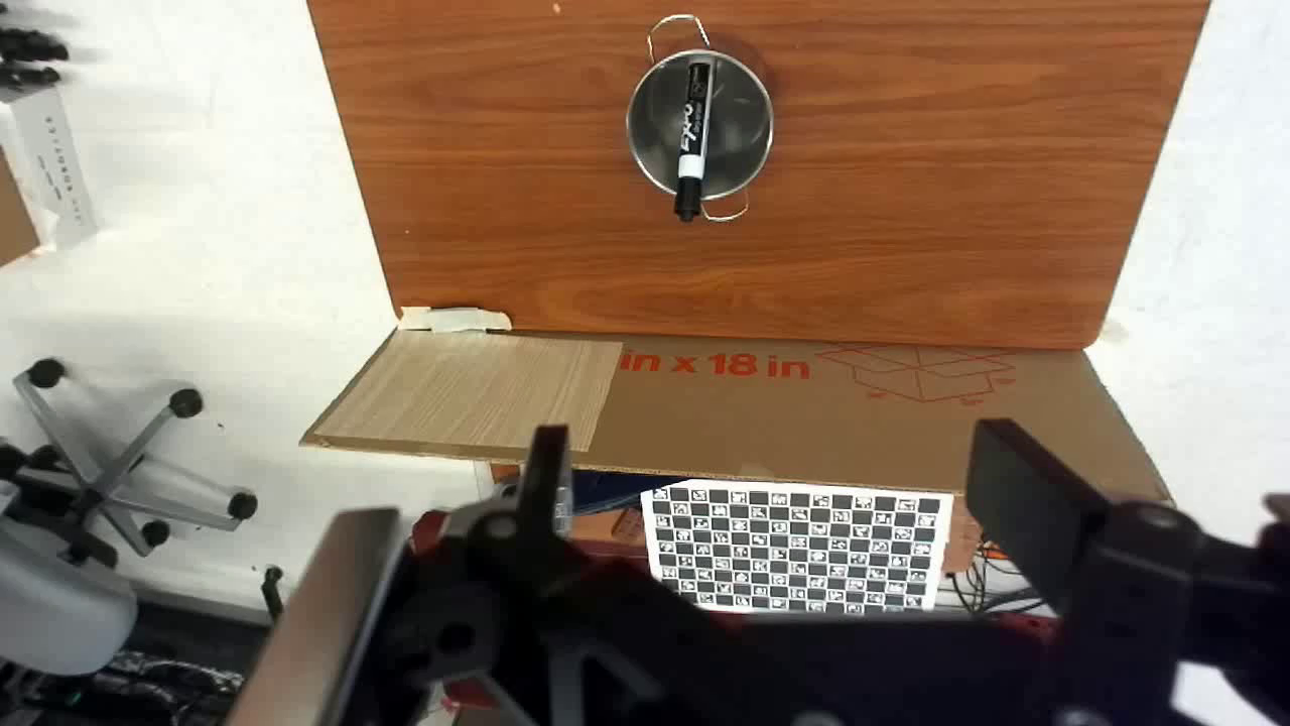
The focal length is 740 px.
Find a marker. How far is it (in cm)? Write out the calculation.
Pixel: (700, 67)
Opposite edges: (687, 221), (701, 56)
Size in pixels = √((701 - 687)² + (221 - 56)²) = 166 px
Actual size ≈ 10.8 cm
Distance = focal length × actual size / size in pixels = 740 × 10.8 / 166 = 48.1 cm
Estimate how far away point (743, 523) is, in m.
0.702
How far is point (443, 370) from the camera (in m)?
0.652
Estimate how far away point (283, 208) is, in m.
1.594
